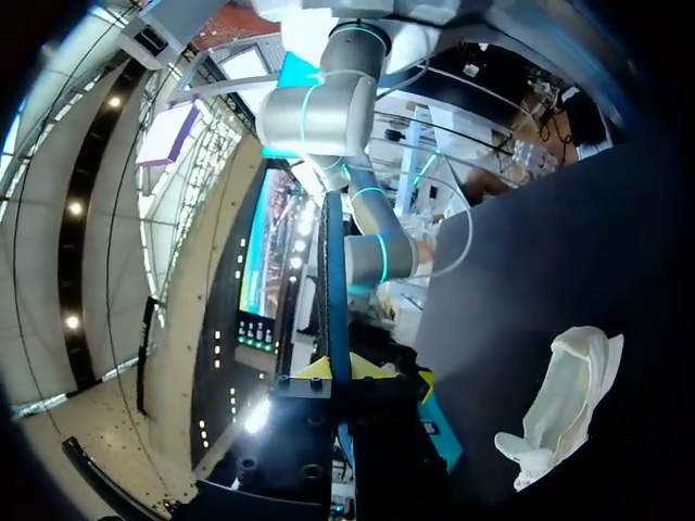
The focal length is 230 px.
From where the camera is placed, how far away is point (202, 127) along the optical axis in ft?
12.210

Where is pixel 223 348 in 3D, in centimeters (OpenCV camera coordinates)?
(-343.1, 233.2, 550.3)

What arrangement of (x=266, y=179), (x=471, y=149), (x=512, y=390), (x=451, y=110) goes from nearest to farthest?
(x=512, y=390) → (x=451, y=110) → (x=471, y=149) → (x=266, y=179)

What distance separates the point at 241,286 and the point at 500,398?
6656 millimetres

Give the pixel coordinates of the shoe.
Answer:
(559, 403)

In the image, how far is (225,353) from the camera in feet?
18.156

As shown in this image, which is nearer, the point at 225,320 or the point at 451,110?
the point at 451,110

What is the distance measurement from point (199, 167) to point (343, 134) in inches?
237.11

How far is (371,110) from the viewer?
287 mm

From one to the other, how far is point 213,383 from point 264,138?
685.0 centimetres

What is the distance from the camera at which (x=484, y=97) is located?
1.171 meters

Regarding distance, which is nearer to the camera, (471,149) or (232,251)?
(471,149)

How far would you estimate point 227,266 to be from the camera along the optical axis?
572.4cm

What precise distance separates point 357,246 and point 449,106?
5.675 ft

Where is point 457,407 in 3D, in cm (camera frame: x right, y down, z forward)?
(30.2, 38.1, 47.8)

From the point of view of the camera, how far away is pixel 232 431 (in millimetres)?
4866

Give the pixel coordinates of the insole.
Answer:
(335, 294)

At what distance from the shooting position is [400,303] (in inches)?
107.81

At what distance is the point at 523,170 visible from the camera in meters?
1.215
